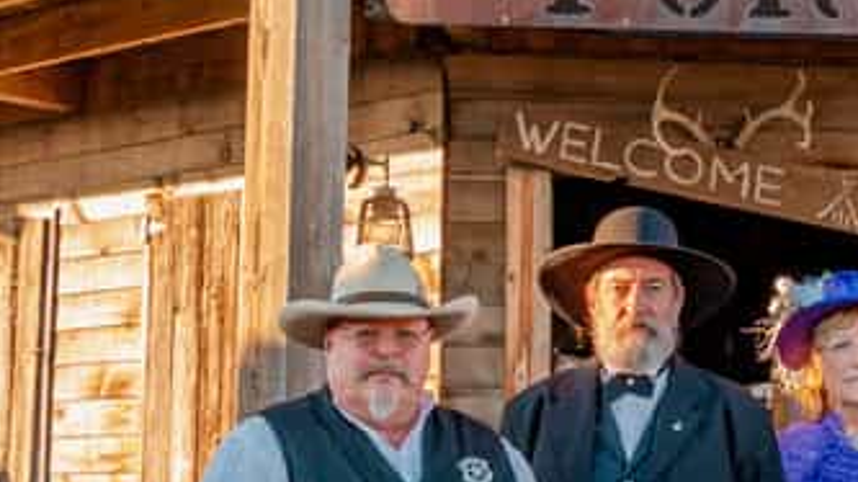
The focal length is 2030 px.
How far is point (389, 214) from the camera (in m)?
7.453
